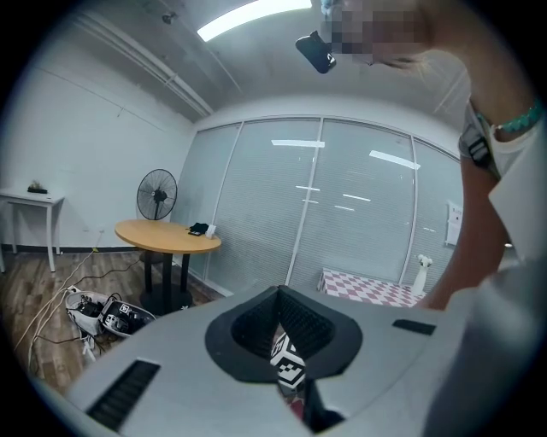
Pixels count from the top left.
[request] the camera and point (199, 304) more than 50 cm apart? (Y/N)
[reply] Y
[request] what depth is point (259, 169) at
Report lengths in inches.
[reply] 55.9 in.
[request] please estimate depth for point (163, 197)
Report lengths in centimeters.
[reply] The depth is 161.2 cm.
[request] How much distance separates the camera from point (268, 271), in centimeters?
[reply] Approximately 129.3 cm.
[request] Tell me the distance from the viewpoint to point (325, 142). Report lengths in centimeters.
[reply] Looks like 121.1 cm.
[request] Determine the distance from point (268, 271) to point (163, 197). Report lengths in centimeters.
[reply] It comes to 191.1 cm.
